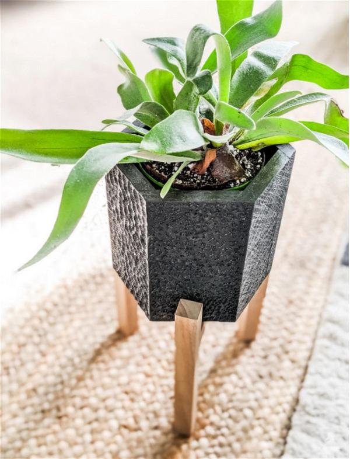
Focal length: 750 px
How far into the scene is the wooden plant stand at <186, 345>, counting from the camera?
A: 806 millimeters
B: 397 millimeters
A

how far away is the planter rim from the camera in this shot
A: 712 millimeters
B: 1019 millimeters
A

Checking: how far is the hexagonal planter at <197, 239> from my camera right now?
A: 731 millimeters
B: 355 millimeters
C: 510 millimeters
A

